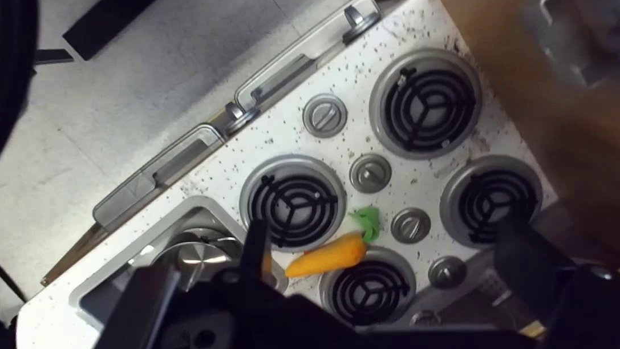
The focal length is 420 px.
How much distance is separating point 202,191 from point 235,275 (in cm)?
43.5

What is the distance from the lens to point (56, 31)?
96.9 cm

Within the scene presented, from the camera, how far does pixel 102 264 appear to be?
1.826 ft

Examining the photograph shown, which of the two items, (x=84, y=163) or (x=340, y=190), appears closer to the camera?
(x=340, y=190)

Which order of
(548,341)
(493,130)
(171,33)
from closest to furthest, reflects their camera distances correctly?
(548,341)
(493,130)
(171,33)

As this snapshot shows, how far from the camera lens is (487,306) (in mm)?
553

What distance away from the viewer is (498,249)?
16.1 centimetres

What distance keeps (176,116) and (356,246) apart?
0.69 meters

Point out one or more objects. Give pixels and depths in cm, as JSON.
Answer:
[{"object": "pot", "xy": [196, 259], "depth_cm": 62.0}]

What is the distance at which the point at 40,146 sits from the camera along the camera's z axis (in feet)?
3.52

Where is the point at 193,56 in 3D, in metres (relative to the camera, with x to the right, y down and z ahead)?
(-0.278, -0.280, 1.012)

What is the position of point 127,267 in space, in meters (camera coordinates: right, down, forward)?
(-0.274, 0.139, 0.631)

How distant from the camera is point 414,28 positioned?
45.2 cm

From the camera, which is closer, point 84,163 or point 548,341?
point 548,341

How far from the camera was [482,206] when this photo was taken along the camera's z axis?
55.4 cm

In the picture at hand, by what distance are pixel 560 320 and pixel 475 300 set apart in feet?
1.79

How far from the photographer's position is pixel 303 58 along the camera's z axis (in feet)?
1.75

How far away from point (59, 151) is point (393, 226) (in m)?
0.92
